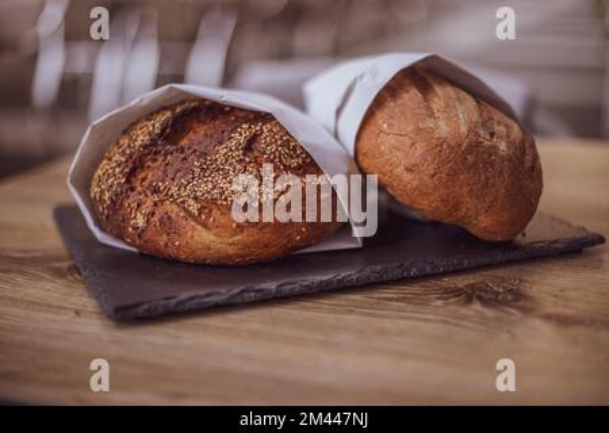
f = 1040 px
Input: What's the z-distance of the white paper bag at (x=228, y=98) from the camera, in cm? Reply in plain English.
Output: In camera coordinates, the white paper bag at (x=228, y=98) has a depth of 71.6 cm.
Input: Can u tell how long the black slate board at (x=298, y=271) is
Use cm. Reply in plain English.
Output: Tip to tip, the black slate board at (x=298, y=271) measures about 33.9 cm.
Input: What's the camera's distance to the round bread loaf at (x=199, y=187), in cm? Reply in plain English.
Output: From the lens, the round bread loaf at (x=199, y=187) is about 67.8 cm away.
